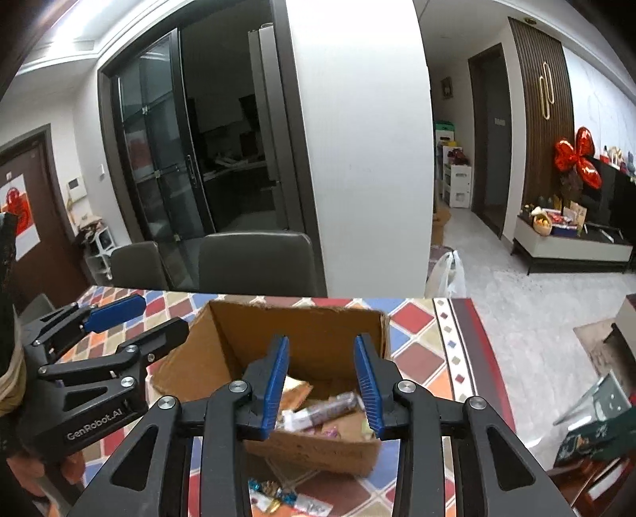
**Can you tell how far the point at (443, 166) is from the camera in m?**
2.93 meters

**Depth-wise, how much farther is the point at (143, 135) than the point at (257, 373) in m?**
1.07 meters

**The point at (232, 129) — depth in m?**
2.90 meters

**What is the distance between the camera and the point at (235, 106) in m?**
2.65 meters

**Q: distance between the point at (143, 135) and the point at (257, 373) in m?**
1.91 meters

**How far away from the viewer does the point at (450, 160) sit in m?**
2.77 meters

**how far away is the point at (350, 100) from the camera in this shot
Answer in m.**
0.88 meters

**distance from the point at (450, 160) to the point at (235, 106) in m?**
3.04 meters

